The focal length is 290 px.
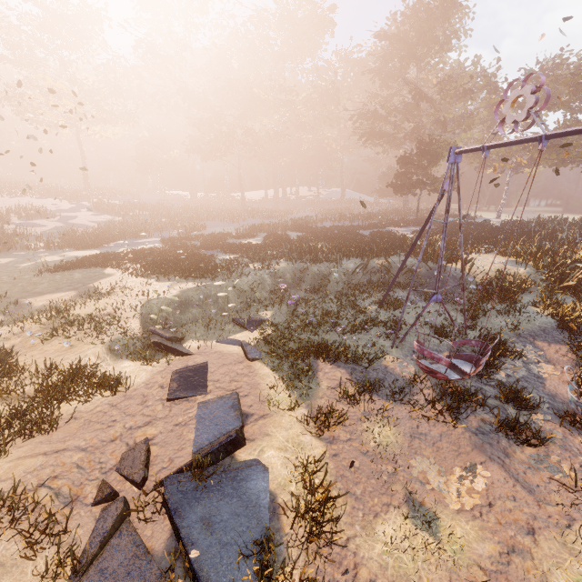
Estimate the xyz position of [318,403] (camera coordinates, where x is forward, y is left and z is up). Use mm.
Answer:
(7516, -716, -2901)

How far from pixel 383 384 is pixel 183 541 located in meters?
5.80

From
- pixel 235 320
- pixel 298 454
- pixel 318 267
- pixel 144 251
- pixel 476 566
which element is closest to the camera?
pixel 476 566

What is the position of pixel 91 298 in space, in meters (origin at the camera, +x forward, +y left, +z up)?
(13.99, 9.60, -0.37)

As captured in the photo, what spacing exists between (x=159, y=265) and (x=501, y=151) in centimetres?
4829

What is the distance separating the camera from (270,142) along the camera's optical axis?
172 ft

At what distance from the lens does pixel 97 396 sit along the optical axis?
805 centimetres

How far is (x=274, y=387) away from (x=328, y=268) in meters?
9.81

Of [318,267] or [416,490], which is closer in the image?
[416,490]

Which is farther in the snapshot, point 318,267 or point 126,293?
point 318,267

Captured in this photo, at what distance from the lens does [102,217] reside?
38000 millimetres

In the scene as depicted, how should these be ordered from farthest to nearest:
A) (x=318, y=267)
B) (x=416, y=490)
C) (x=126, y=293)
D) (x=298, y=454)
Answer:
1. (x=318, y=267)
2. (x=126, y=293)
3. (x=298, y=454)
4. (x=416, y=490)

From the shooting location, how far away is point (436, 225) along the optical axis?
102 ft

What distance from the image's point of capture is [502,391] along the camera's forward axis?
26.0ft

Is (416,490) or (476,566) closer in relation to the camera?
(476,566)

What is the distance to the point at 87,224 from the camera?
35.1m

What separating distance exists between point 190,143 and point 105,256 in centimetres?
3880

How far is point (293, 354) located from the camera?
9633 mm

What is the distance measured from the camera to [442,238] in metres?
9.10

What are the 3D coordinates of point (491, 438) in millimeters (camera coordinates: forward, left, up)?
(6473, -4460, -3287)

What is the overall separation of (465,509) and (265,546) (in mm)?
3548

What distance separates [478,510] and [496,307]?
9.53 m

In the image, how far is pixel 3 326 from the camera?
11555mm
